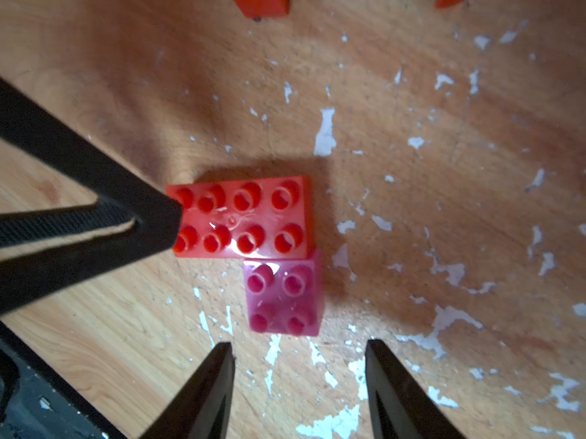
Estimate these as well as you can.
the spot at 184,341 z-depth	15.1 cm
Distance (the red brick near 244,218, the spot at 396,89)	8.1 cm
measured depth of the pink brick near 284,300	10.4 cm
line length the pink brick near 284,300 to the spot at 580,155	12.4 cm
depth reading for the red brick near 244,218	10.5 cm
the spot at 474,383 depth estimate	11.1 cm
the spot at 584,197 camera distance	8.9 cm
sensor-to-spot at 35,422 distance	20.5 cm
